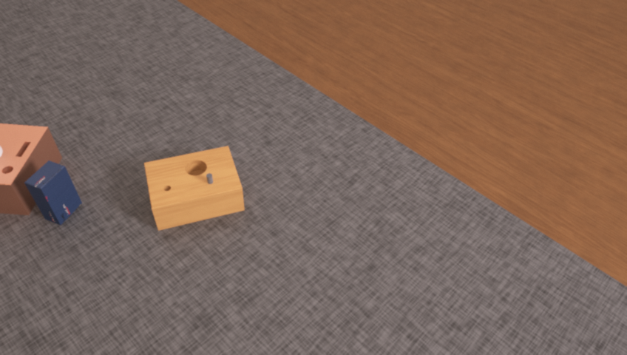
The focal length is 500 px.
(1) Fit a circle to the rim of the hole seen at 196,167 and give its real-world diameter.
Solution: 21 millimetres
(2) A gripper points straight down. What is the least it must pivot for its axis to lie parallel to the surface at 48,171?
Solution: 90 deg
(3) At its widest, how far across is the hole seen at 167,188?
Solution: 7 millimetres
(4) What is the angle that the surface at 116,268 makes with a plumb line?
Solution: 90 deg
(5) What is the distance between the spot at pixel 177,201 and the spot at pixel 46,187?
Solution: 113 millimetres
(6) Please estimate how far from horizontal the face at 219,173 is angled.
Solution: 0 deg
